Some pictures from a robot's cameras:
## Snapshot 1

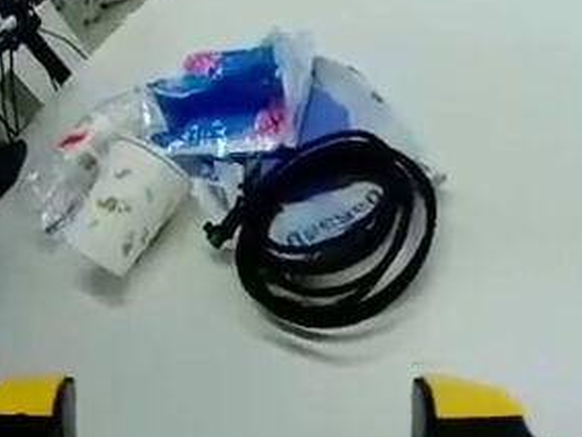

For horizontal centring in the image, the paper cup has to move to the right.
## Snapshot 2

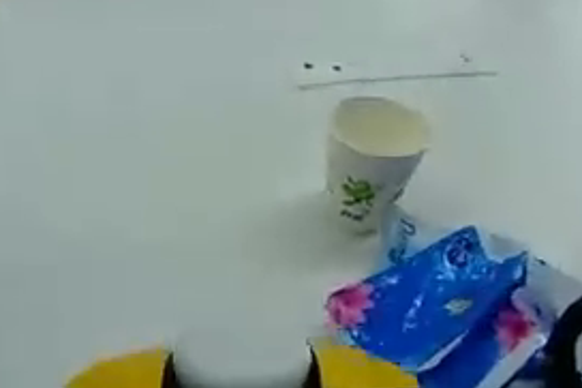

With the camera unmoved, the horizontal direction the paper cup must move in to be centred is left.
